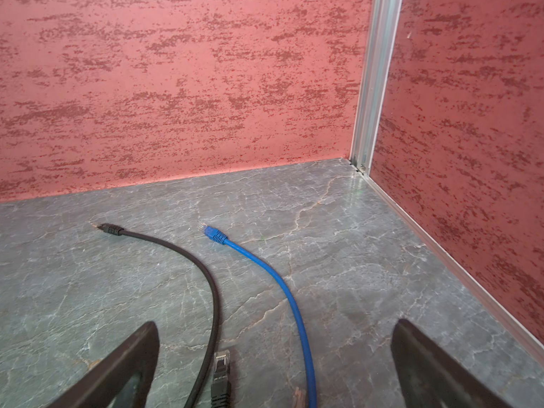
Operator: Can you tell me which is farther away, point (147, 15) or point (152, 293)? Tell me briefly.
Robot: Probably point (147, 15).
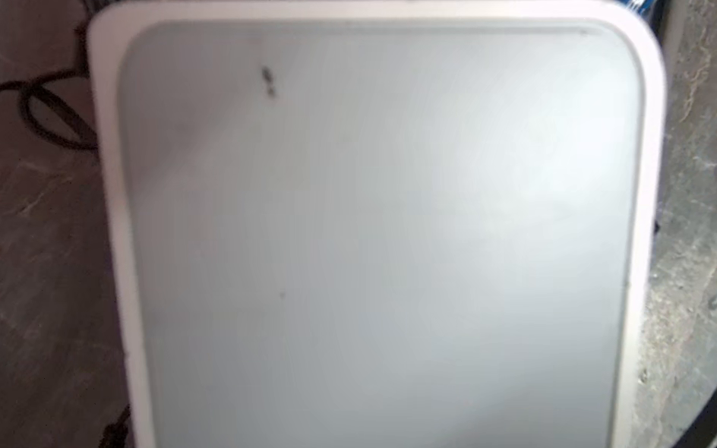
Operator: Can you tell me which is farther away, point (710, 194) or point (389, 131)? Tell me briefly.
Robot: Probably point (710, 194).
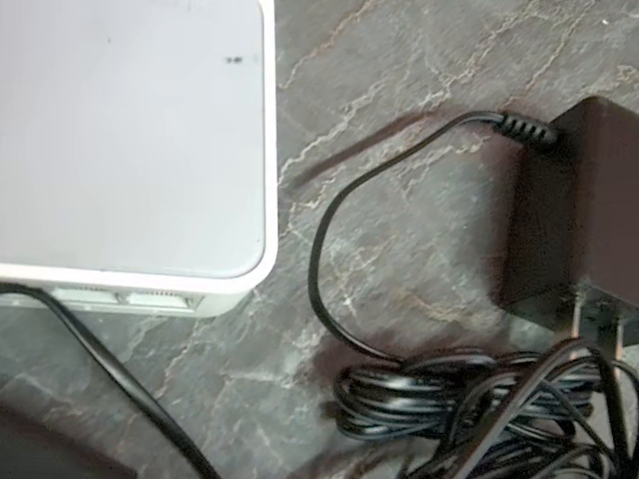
Operator: Can you tell me which is farther away, point (153, 465) or point (347, 84)? Tell me briefly.
Robot: Probably point (347, 84).
